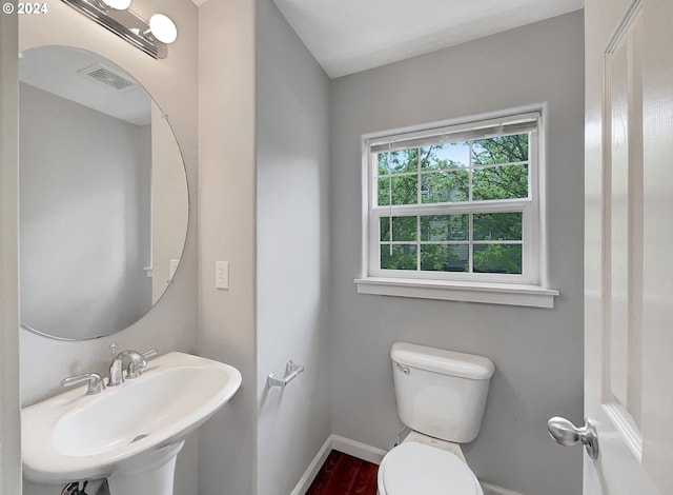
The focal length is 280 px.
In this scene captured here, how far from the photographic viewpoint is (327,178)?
1753mm

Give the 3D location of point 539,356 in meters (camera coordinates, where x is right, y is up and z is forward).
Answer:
(0.96, -0.51, 1.31)

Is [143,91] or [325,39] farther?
[325,39]

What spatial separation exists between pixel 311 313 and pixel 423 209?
897mm

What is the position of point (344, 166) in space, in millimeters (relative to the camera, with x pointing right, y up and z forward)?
(50, 508, 1752)

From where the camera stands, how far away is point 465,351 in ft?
4.73

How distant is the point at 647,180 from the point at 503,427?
146 centimetres

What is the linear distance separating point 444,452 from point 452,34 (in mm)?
1981

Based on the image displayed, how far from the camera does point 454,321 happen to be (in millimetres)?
1472

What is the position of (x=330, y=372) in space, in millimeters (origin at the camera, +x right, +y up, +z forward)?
(-37, -801, 1782)

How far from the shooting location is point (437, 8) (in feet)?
4.21

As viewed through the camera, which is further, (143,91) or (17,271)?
(143,91)

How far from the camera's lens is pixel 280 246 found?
51.1 inches

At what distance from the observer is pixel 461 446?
1.45 metres

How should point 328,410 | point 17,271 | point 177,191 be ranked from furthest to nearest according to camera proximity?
point 328,410 → point 177,191 → point 17,271

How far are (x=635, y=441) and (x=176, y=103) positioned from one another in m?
1.65

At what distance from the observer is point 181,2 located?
1.21 m

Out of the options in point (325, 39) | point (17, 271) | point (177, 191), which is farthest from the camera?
point (325, 39)

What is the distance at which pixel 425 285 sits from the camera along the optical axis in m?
1.51

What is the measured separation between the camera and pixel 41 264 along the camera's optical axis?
2.74 ft

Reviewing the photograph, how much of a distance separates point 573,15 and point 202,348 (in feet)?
7.40

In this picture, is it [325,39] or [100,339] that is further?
[325,39]

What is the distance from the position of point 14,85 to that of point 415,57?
174 centimetres
